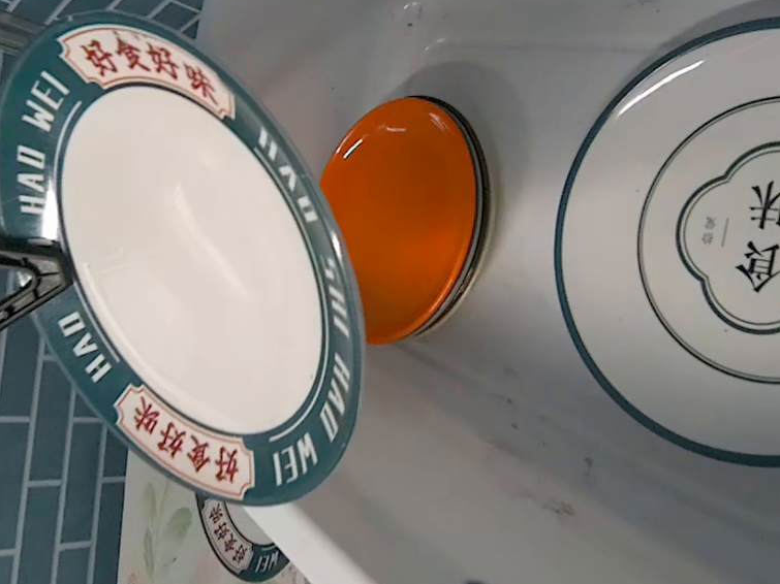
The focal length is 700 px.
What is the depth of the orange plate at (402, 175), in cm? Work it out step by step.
Actual span ~ 13.9 cm
Edges: (382, 106), (443, 313)
Span in pixels = sqrt((443 - 382)**2 + (313 - 106)**2) = 216 px
Distance = focal length * actual span / span in pixels = 700 * 13.9 / 216 = 45.0 cm
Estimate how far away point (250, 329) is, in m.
0.244
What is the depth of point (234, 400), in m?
0.261
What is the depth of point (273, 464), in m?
0.255
